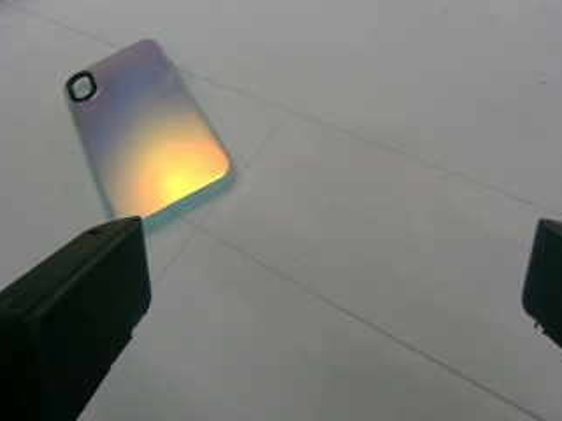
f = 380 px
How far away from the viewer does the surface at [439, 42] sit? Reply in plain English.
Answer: In camera coordinates, the surface at [439, 42] has a depth of 25 centimeters.
